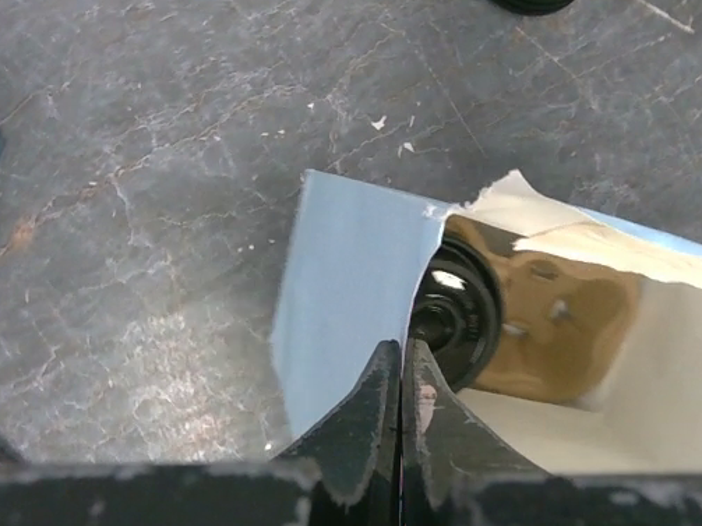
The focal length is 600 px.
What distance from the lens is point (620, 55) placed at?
16.97 inches

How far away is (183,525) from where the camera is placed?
0.032 metres

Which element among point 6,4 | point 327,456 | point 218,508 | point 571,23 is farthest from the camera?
point 571,23

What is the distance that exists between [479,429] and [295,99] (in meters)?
0.344

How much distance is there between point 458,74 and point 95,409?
12.74 inches

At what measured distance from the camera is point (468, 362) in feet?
0.984

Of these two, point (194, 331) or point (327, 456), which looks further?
point (194, 331)

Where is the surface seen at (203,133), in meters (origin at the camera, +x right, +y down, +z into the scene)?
(-0.093, -0.082, 0.396)

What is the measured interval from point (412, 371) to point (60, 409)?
336 millimetres

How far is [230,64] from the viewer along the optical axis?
0.397 metres

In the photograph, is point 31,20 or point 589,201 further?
point 589,201

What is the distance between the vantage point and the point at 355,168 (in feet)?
1.339

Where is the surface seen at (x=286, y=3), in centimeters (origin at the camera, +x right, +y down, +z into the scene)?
(-4.0, -16.8, 40.1)

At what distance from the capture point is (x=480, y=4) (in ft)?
1.368

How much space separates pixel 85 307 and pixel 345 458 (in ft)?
1.145

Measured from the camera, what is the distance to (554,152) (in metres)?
0.426

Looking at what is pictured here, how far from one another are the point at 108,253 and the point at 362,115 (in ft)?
0.604

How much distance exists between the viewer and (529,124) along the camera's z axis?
0.423 m

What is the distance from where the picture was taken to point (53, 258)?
15.22 inches

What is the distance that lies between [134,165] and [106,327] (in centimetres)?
10.2

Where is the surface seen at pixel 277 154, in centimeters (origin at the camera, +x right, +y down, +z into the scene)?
(-4.7, -7.1, 40.2)

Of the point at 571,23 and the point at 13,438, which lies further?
the point at 571,23

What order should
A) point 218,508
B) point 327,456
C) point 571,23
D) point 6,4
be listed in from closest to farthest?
point 218,508, point 327,456, point 6,4, point 571,23
